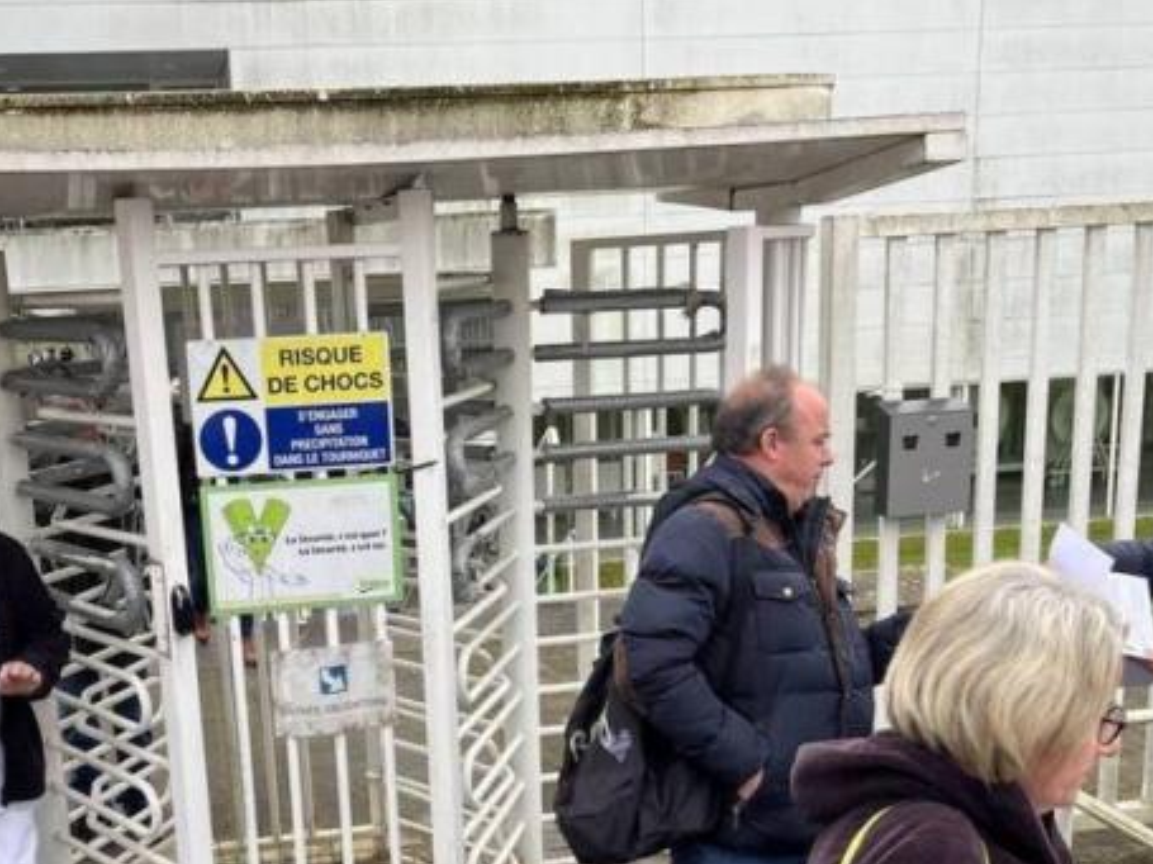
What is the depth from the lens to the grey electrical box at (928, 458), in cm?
310.5
